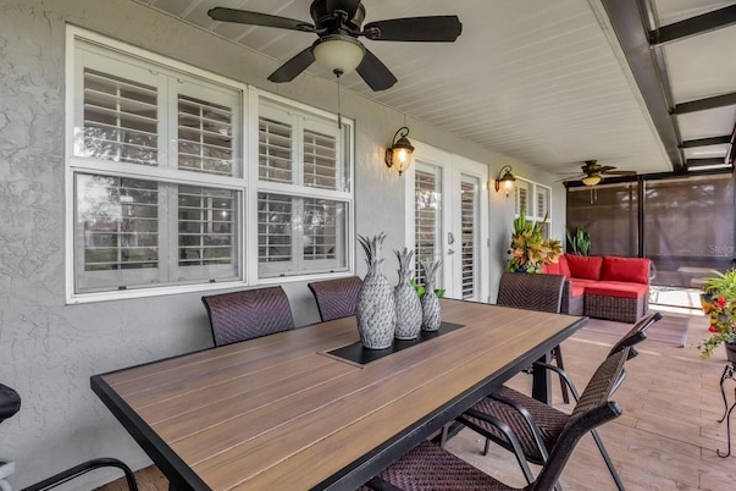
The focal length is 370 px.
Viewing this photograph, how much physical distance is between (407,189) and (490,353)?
2.56 metres

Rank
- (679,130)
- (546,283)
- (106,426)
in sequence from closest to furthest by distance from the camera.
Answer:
(106,426), (546,283), (679,130)

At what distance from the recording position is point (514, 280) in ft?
9.78

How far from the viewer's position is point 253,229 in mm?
2610

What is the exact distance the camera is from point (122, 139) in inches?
81.7

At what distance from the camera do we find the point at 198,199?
2.41 meters

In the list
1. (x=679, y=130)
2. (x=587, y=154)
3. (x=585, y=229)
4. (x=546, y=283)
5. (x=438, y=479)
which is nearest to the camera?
(x=438, y=479)

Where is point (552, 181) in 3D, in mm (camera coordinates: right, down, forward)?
(3684, -1279, 7429)

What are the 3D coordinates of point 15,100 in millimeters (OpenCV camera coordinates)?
(-1643, -673, 1713)

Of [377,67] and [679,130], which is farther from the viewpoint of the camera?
[679,130]

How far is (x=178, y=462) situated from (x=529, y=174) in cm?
673

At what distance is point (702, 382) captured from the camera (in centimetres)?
306

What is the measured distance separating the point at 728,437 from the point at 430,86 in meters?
3.08

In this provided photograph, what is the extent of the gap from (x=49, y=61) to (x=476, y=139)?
4334mm

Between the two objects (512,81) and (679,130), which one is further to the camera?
(679,130)

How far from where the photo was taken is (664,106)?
12.0 feet

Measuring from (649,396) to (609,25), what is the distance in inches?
104

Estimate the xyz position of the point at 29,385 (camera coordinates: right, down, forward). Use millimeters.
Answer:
(-1608, 665, 1738)

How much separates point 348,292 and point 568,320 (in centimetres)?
136

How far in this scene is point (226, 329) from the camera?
73.1 inches

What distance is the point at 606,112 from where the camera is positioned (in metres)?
3.84

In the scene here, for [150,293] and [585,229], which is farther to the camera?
[585,229]

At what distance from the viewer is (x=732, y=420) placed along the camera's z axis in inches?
97.2
